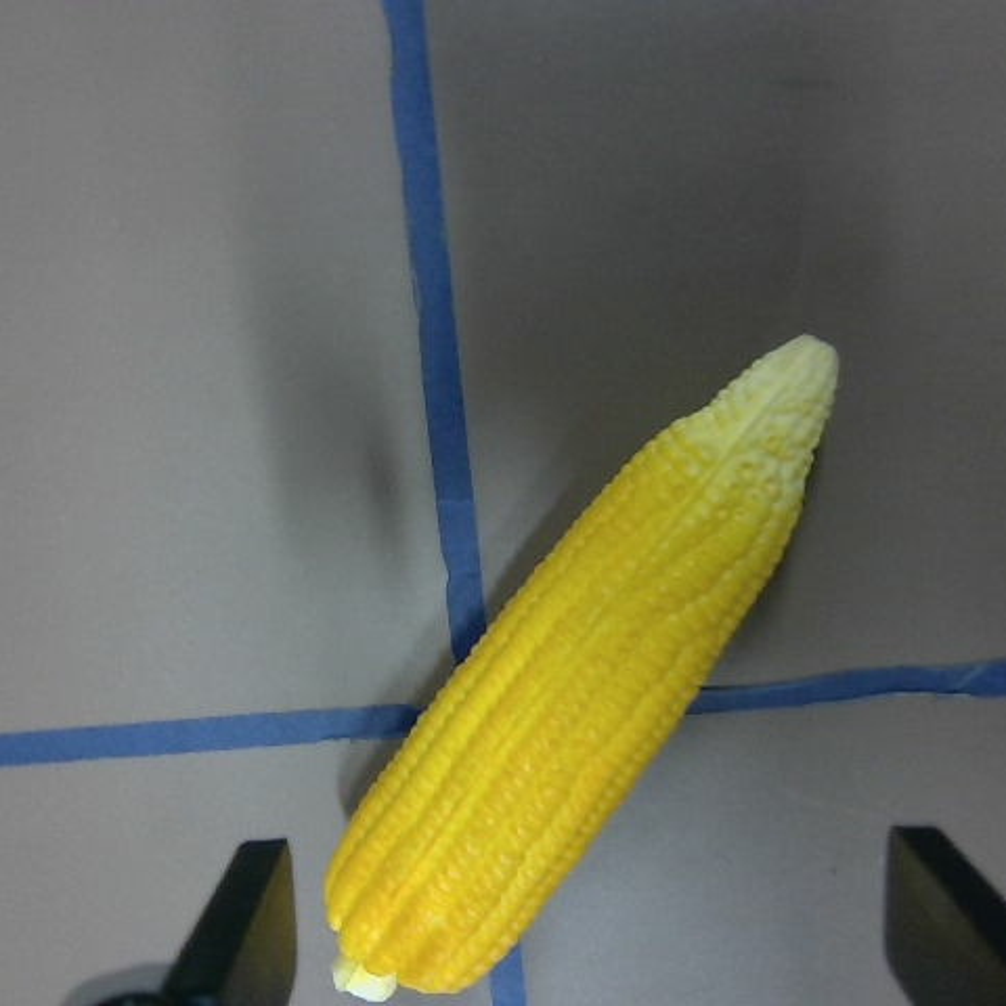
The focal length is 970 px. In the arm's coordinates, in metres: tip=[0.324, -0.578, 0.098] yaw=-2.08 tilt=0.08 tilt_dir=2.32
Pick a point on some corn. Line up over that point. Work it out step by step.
Corn: pixel (531, 745)
Where the gripper would land: (568, 709)
Gap right in the image ≈ -0.009 m
Gap up in the image ≈ -0.009 m
Image right, in the arm's axes = (cos(yaw), sin(yaw)) = (cos(-2.08), sin(-2.08)) = (-0.487, -0.873)
Image up, in the arm's axes = (-sin(yaw), cos(yaw)) = (0.873, -0.487)
Move = gap right × image right + gap up × image up = -0.009 × (-0.487, -0.873) + (-0.009) × (0.873, -0.487) = (-0.003, 0.012) m
New position = tip + move = (0.324, -0.578) + (-0.003, 0.012) = (0.321, -0.566) m
Length of the move = √((-0.003)² + 0.012²) = 0.012 m
Lined up before the move (within 0.02 m)? 0.012 < 0.02, so yes
